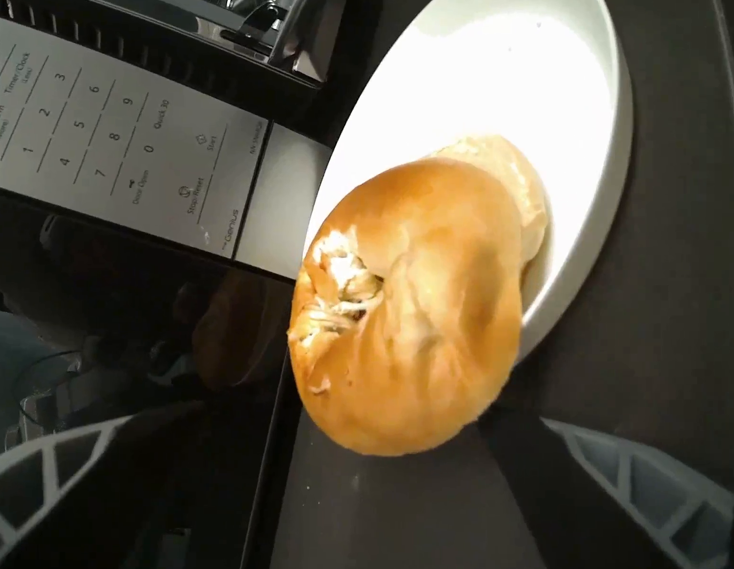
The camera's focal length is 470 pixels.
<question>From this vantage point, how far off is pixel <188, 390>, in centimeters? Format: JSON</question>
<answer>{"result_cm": 21.8}</answer>
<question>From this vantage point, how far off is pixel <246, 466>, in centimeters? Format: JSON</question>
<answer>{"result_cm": 22.8}</answer>
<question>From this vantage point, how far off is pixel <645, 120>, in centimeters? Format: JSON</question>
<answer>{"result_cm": 11.6}</answer>
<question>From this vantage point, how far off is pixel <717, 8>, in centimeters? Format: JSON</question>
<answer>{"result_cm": 10.3}</answer>
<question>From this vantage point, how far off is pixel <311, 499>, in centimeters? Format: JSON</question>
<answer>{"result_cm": 21.3}</answer>
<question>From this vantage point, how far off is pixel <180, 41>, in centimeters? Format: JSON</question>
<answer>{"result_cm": 26.0}</answer>
